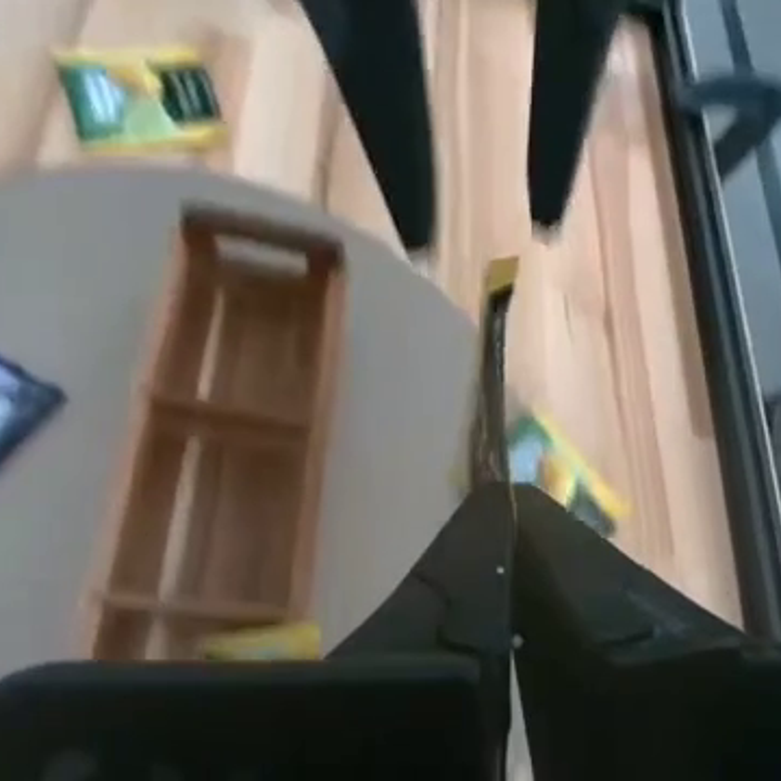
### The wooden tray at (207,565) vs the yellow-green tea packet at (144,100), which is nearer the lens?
The wooden tray.

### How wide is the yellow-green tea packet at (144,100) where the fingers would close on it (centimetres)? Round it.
Around 8 centimetres.

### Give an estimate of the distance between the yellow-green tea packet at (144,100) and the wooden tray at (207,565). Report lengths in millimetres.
Around 252 millimetres.

